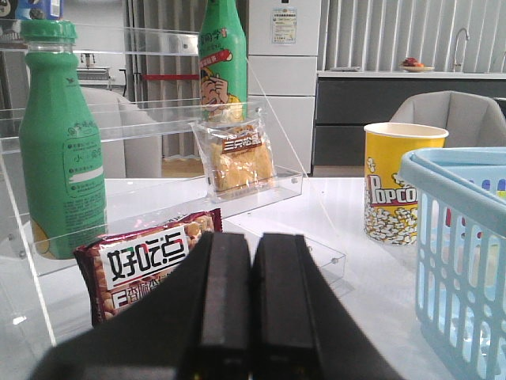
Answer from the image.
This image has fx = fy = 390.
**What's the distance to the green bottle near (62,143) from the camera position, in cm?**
32.5 centimeters.

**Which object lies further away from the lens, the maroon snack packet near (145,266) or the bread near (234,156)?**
the bread

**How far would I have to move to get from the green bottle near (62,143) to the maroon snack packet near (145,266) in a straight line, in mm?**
It comes to 126 millimeters.

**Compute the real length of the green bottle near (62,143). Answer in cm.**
Best guess, 19.9 centimeters.

